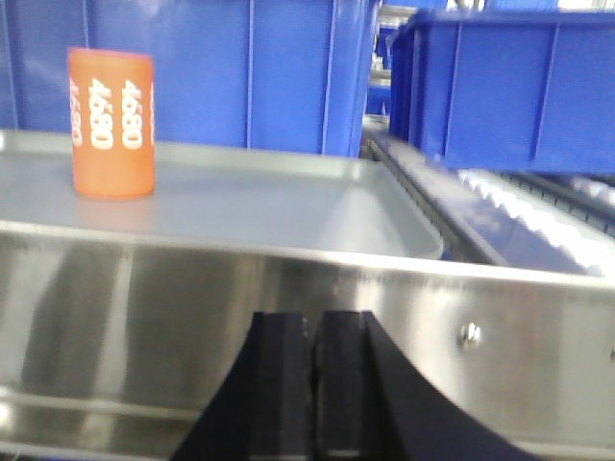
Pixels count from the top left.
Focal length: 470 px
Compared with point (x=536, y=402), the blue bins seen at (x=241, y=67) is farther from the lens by 22cm.
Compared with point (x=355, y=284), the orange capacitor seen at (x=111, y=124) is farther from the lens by 9cm.
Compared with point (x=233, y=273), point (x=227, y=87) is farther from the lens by 23cm.
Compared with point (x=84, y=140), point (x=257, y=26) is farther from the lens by 12cm.
